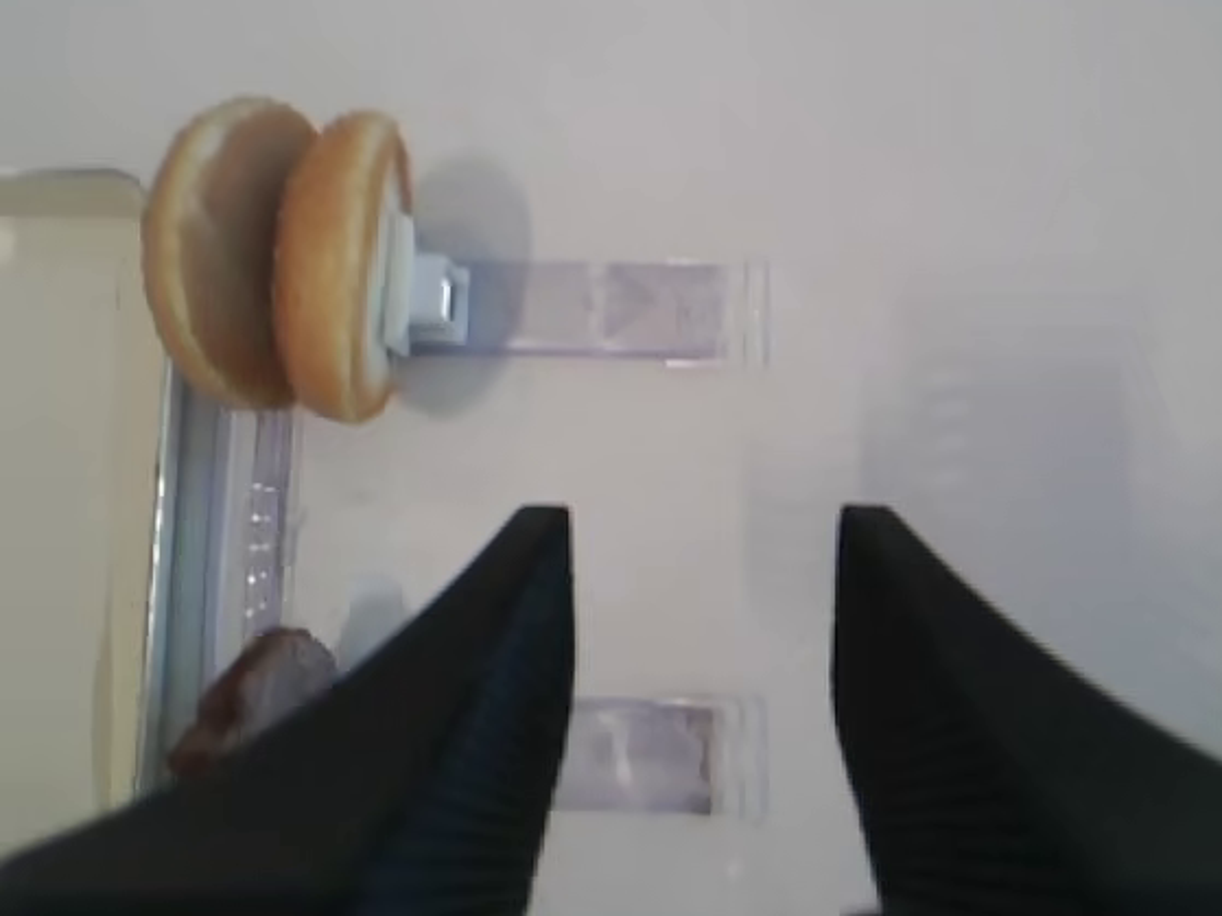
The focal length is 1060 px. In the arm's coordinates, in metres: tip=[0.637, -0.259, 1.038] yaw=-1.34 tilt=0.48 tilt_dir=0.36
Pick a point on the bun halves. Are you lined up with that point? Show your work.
Bun halves: at (285, 261)
Spot straight below the gripper: (742, 499)
Offset right in the picture ~ -0.121 m
Offset up in the picture ~ 0.065 m
Picture right, in the arm's axes = (cos(yaw), sin(yaw)) = (cos(-1.34), sin(-1.34)) = (0.229, -0.973)
Picture up, in the arm's axes = (-sin(yaw), cos(yaw)) = (0.973, 0.229)
Move = offset right * picture right + offset up * picture up = -0.121 * (0.229, -0.973) + 0.065 * (0.973, 0.229) = (0.036, 0.133) m
Target = tip + move = (0.637, -0.259) + (0.036, 0.133) = (0.673, -0.126) m
Length of the move = sqrt(0.036**2 + 0.133**2) = 0.138 m
Lined up (within 0.02 m)? 0.138 >= 0.02, so no
